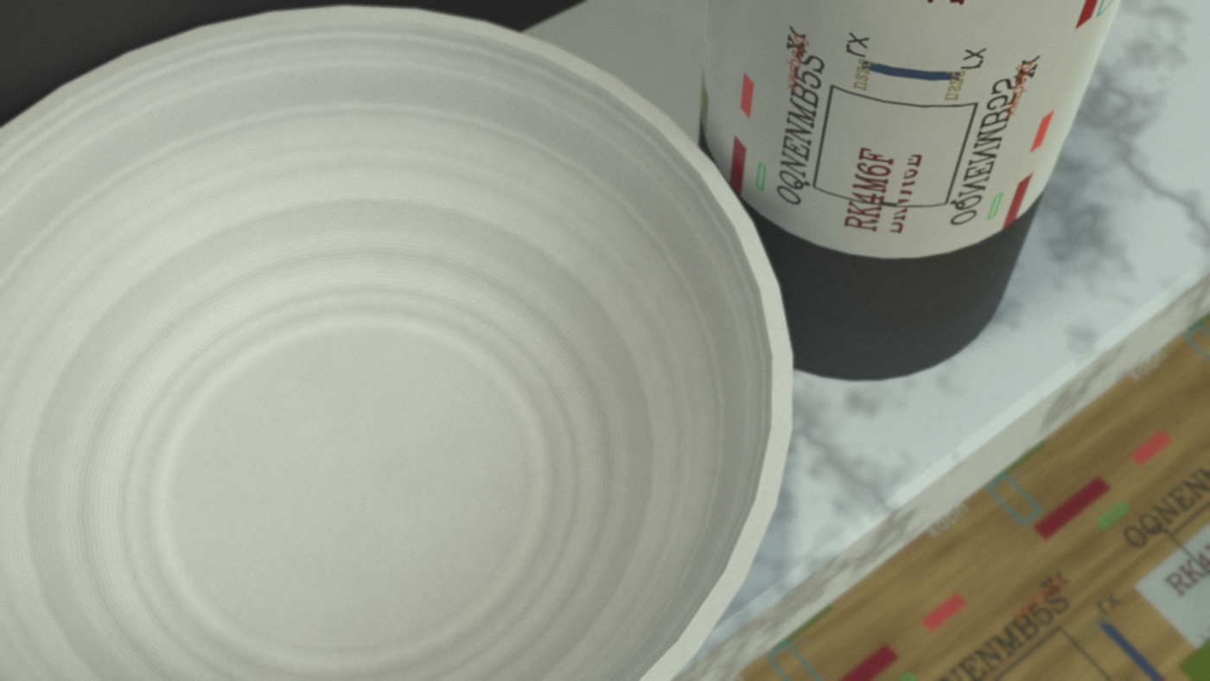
In this image, the depth of the bowl located at <374, 365> is roughly 28.2 cm.
In this image, the depth of pixel <1162, 96> is roughly 31.8 cm.
In this image, the depth of pixel <1194, 7> is roughly 33.0 cm.
In this image, the depth of pixel <185, 73> is roughly 27.0 cm.
